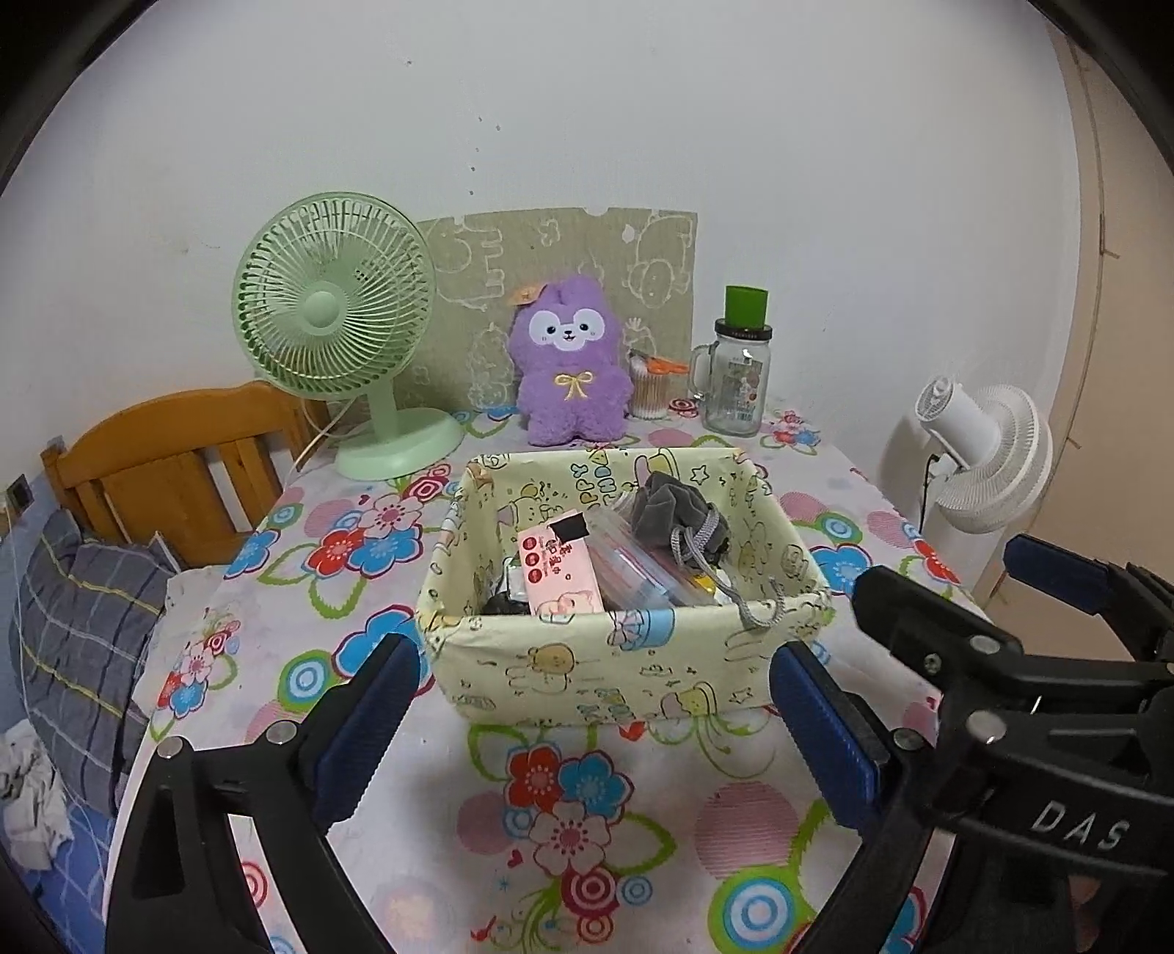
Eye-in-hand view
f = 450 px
Width-wise, the purple plush toy comes in at 0.117 m.
Ranking the pink packet and the green lid by depth, the farther comes out as the green lid.
The distance from the camera to the pale yellow fabric box is 0.199 m.
The photo places the purple plush toy at a depth of 0.501 m.
